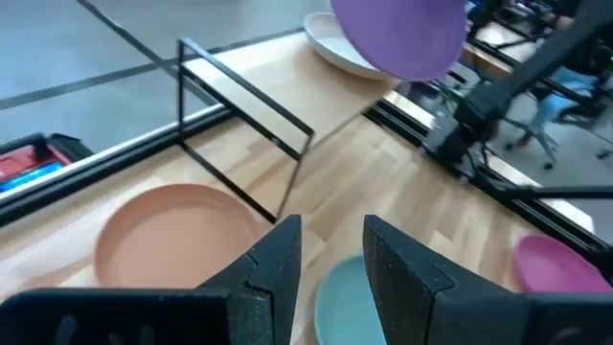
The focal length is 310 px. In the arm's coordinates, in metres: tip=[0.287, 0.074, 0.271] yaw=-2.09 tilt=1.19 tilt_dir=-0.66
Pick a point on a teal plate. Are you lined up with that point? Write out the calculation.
Teal plate: pixel (348, 325)
Going straight down, the gripper lands: below the picture
Offset right in the picture ≈ 0.130 m
Offset up in the picture ≈ 0.083 m
Picture right, in the arm's axes = (cos(yaw), sin(yaw)) = (cos(-2.09), sin(-2.09)) = (-0.496, -0.868)
Picture up, in the arm's axes = (-sin(yaw), cos(yaw)) = (0.868, -0.496)
Move = offset right × picture right + offset up × picture up = 0.130 × (-0.496, -0.868) + 0.083 × (0.868, -0.496) = (0.008, -0.154) m
Goal = tip + move = (0.287, 0.074) + (0.008, -0.154) = (0.295, -0.080) m
Distance to move = √(0.008² + (-0.154)²) = 0.154 m
Lined up (within 0.02 m)? 0.154 ≥ 0.02, so no
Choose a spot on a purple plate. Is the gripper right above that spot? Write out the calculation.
Purple plate: pixel (405, 34)
Going straight down, the gripper lands: below the picture
Offset right in the picture ≈ 0.110 m
Offset up in the picture ≈ 0.307 m
Picture right, in the arm's axes = (cos(yaw), sin(yaw)) = (cos(-2.09), sin(-2.09)) = (-0.496, -0.868)
Picture up, in the arm's axes = (-sin(yaw), cos(yaw)) = (0.868, -0.496)
Move = offset right × picture right + offset up × picture up = 0.110 × (-0.496, -0.868) + 0.307 × (0.868, -0.496) = (0.212, -0.248) m
Goal = tip + move = (0.287, 0.074) + (0.212, -0.248) = (0.499, -0.174) m
Distance to move = √(0.212² + (-0.248)²) = 0.326 m
Lined up (within 0.02 m)? 0.326 ≥ 0.02, so no
